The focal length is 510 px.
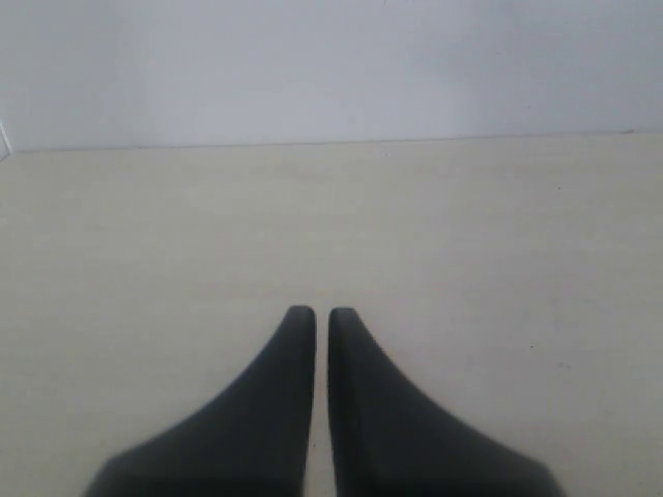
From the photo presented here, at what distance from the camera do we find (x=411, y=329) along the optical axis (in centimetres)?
32.9

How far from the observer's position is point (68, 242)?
43.7 cm

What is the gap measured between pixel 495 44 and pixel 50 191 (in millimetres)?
469

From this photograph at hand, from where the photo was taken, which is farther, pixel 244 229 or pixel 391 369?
pixel 244 229

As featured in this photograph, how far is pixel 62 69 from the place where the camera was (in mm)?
538

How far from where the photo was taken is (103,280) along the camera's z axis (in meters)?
0.390

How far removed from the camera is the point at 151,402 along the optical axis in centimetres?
29.4

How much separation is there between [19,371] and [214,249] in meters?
0.156

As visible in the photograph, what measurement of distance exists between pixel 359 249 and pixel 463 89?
0.773 ft

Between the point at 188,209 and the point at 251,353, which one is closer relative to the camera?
the point at 251,353

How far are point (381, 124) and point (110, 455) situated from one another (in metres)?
0.408

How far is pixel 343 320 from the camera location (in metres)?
0.113

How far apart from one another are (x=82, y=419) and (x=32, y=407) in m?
0.034

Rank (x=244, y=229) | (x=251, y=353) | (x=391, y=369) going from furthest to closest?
(x=244, y=229)
(x=251, y=353)
(x=391, y=369)

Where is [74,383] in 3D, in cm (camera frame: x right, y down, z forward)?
(-15.3, 9.5, 30.8)

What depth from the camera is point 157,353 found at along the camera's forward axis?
324mm

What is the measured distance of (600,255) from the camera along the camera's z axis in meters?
0.382

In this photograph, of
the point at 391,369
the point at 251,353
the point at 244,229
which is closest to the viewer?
the point at 391,369

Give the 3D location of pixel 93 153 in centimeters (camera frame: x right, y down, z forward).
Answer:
(-27.2, -8.3, 59.2)

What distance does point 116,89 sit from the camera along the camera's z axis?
0.548 m

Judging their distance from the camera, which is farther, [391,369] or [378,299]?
[378,299]

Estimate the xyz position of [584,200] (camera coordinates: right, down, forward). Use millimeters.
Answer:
(222, -22, 448)

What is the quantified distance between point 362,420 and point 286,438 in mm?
11
